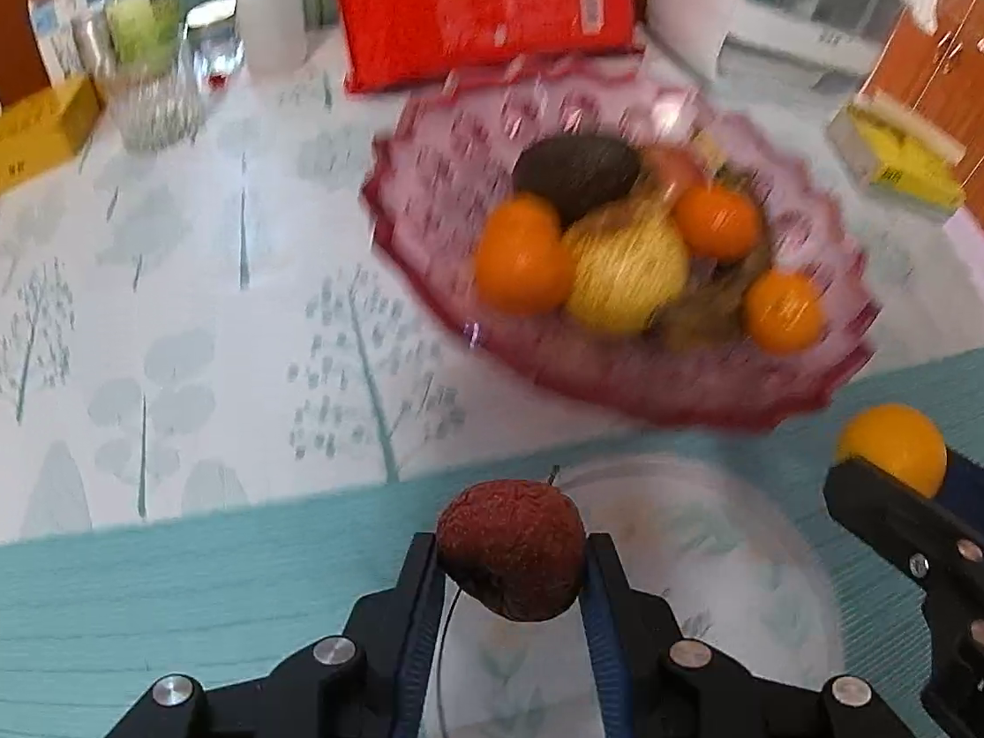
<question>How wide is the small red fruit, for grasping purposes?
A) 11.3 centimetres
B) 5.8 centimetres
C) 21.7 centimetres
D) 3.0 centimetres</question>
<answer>D) 3.0 centimetres</answer>
